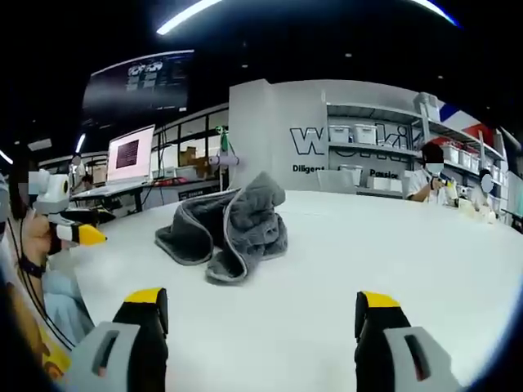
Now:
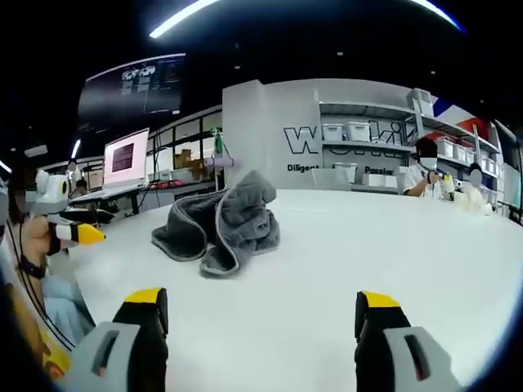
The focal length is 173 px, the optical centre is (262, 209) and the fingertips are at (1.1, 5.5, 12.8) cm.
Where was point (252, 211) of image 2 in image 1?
[262, 215]
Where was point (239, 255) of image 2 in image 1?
[247, 261]
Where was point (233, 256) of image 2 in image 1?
[241, 261]
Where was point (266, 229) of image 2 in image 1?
[275, 233]
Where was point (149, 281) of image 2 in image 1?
[150, 281]
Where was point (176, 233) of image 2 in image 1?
[180, 235]
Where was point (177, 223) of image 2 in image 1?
[183, 225]
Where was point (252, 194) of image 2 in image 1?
[262, 198]
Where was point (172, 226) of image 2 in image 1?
[177, 228]
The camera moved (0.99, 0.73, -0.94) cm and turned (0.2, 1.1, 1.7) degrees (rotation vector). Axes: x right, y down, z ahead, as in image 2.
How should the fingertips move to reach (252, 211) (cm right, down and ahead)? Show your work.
In image 1: (262, 215)
Lens distortion: small
Without the rotation = (262, 215) rotated by (-0.2, -1.1, -1.7) degrees = (259, 216)
Disparity in x = 259 - 252 = 7 px, too small to triangulate
Depth: about 29.8 cm
Right of the camera = (x - centre x) * depth / focal length = (252 - 262) * 29.8 / 173 = -1.7 cm
Down from the camera = (y - centre y) * depth / focal length = (211 - 209) * 29.8 / 173 = 0.3 cm
Offset = (right, down, depth) - fingertips = (-1.7, 0.3, 29.8) - (1.1, 5.5, 12.8) = (-2.8, -5.2, 17.0) cm
Between the fingers? no
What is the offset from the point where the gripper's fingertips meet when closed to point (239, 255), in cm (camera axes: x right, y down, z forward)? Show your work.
In image 1: (247, 261)
Lens distortion: small
Without the rotation = (247, 261) rotated by (-0.2, -1.1, -1.7) degrees = (245, 262)
Disparity in y = 262 - 255 = 7 px, too small to triangulate
Depth: about 23.8 cm
Right of the camera: about -3.3 cm
Down from the camera: about 6.6 cm
Offset = (right, down, depth) - fingertips = (-3.3, 6.6, 23.8) - (1.1, 5.5, 12.8) = (-4.4, 1.1, 11.0) cm
Between the fingers? no
